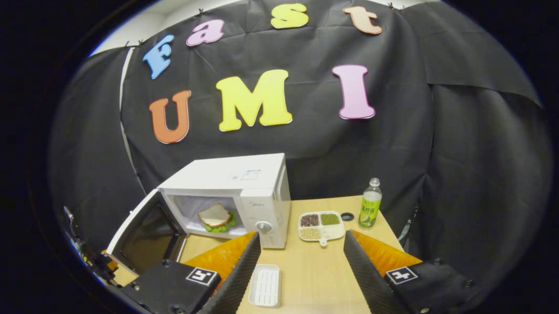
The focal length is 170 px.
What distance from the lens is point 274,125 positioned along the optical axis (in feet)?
2.566

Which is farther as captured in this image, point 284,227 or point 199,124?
point 199,124

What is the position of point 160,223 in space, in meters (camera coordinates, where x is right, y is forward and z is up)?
(-0.418, 0.425, -0.241)

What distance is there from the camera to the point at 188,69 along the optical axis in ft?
2.269

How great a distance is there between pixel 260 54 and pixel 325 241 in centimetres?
92.9

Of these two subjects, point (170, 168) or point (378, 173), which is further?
point (170, 168)

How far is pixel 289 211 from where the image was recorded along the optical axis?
63.6 centimetres

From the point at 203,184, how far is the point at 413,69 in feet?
3.461

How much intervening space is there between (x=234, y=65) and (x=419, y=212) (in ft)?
4.622

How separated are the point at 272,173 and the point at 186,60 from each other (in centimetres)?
86.2

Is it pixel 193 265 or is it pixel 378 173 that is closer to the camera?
pixel 193 265

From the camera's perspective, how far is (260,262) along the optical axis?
41.0cm

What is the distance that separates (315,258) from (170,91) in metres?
1.115

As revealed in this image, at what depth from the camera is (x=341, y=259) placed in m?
0.371

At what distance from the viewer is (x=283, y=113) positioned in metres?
0.760

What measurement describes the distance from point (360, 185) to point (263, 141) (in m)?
0.551

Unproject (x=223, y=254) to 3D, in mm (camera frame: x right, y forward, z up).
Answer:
(-43, 97, -78)

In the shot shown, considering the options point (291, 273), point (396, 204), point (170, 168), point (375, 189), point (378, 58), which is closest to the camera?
point (291, 273)

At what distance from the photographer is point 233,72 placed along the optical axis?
71.8 centimetres

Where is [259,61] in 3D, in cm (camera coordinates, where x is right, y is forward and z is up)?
(-10.8, 69.1, 52.5)

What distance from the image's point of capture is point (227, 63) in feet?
2.281

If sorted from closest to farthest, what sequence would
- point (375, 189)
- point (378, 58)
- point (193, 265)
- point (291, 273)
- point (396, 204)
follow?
point (193, 265) → point (291, 273) → point (375, 189) → point (378, 58) → point (396, 204)

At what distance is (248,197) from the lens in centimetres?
38.2
